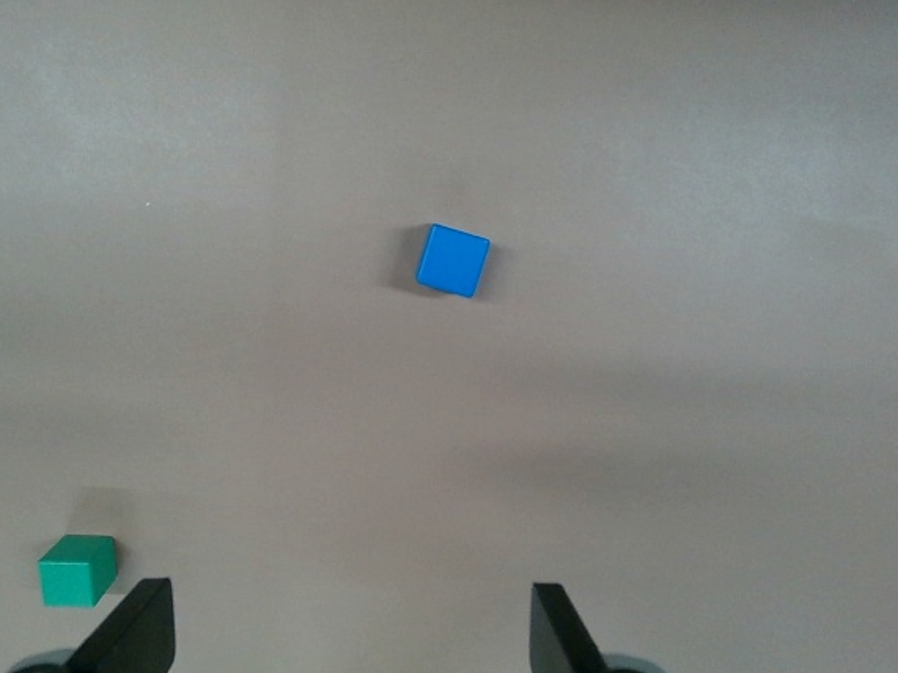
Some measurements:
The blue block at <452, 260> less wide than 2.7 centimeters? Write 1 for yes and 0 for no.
0

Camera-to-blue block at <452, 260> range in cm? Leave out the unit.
49.7

